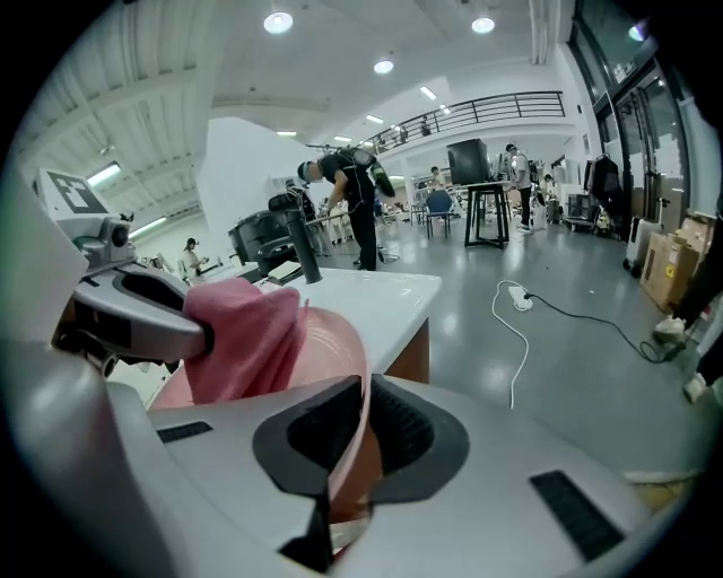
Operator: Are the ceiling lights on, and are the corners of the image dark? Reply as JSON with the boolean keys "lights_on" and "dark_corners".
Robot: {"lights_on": true, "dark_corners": true}
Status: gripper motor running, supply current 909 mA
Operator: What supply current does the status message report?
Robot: The status message reports a supply current of 909 mA.
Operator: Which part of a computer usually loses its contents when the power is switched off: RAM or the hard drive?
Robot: RAM
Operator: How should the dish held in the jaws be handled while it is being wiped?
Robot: Grip the rim firmly but gently
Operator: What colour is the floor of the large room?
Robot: Grey
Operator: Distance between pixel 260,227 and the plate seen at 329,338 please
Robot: As the crow flies, pixel 260,227 to the plate seen at 329,338 is 2509 mm.
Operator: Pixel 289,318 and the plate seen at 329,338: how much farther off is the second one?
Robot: Behind pixel 289,318, at a greater camera distance, sits the plate seen at 329,338, by 29 mm.
